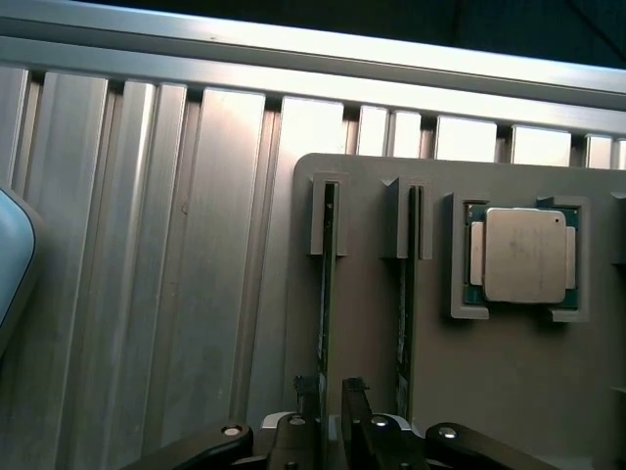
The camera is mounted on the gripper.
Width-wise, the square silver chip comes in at 3.8 cm.
